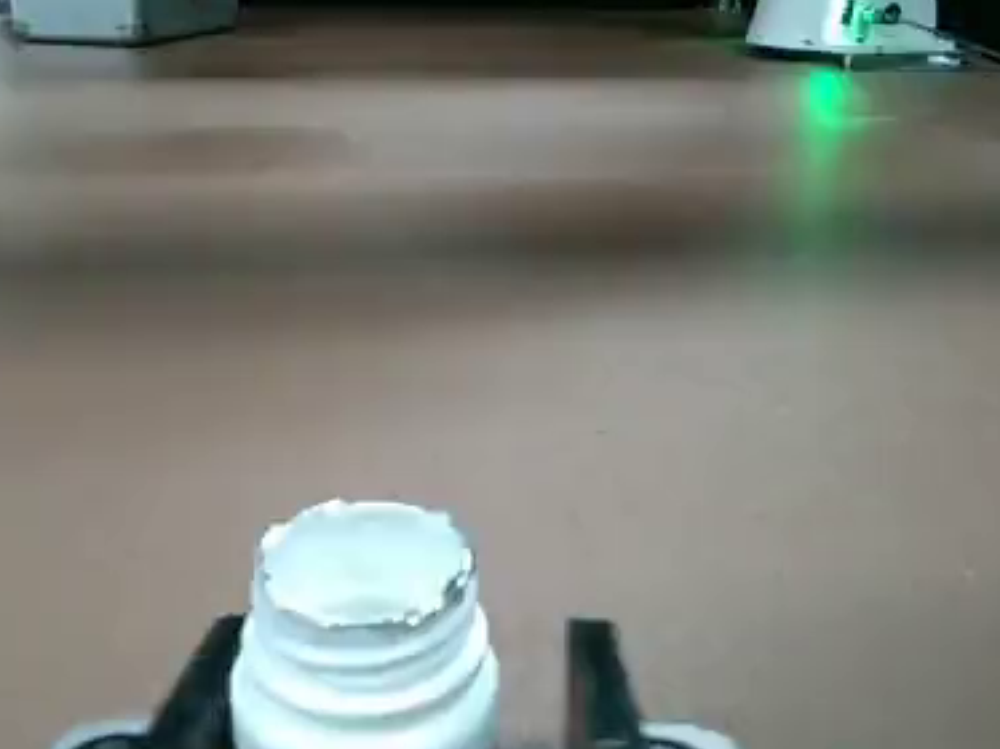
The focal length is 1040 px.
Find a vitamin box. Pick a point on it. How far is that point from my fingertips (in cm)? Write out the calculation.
Where the fingertips would meet: pixel (417, 664), depth ≈ 15.6 cm
Vitamin box: pixel (362, 728), depth ≈ 11.3 cm
Forward = object depth - fingertip depth = 11.3 - 15.6 = -4.3 cm
Right of the fingertips ≈ -0.4 cm
Down from the fingertips ≈ -0.7 cm
Straight-line distance = √(forward² + right² + down²) = √((-4.3)² + (-0.4)² + (-0.7)²) = 4.4 cm
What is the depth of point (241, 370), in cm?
31.3
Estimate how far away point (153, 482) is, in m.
0.249
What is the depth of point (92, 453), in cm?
26.3
